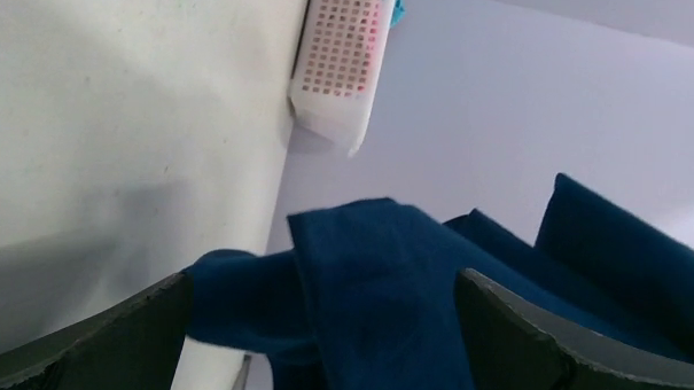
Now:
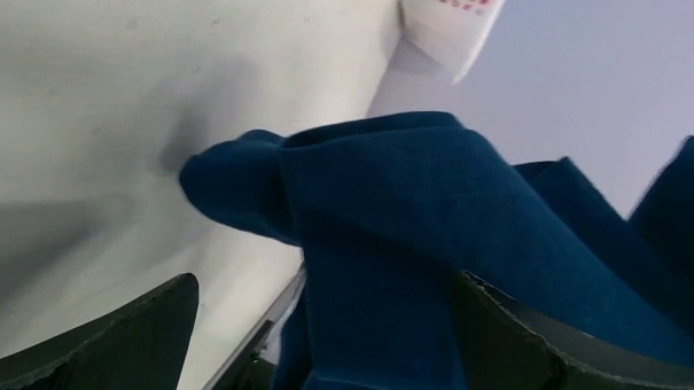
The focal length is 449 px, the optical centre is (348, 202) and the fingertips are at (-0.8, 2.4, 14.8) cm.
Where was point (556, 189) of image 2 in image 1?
[478, 235]
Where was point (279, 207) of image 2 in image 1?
[267, 307]
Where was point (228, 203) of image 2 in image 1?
[217, 318]
